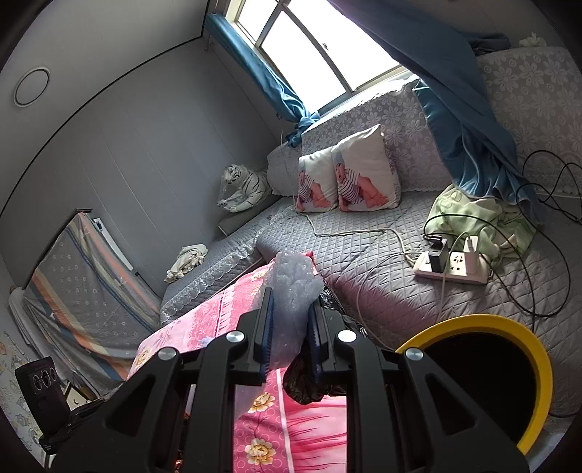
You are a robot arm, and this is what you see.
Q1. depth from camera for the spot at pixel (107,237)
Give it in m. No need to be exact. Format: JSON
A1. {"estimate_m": 1.8}

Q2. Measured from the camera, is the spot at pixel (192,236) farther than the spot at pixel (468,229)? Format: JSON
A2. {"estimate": true}

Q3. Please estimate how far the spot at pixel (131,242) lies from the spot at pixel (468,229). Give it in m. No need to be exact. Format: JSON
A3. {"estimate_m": 2.8}

